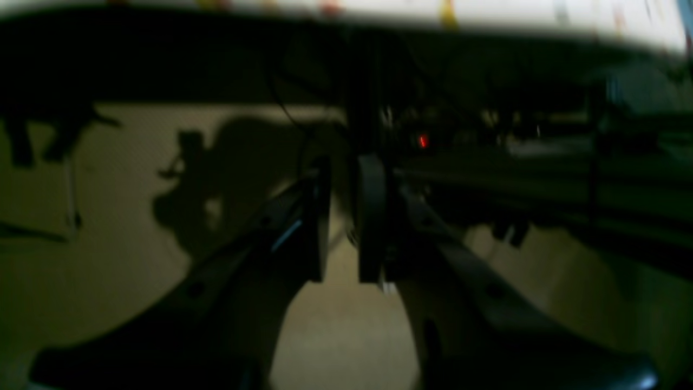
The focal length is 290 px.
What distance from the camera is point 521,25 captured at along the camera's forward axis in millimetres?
140

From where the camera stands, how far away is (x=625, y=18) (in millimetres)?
151
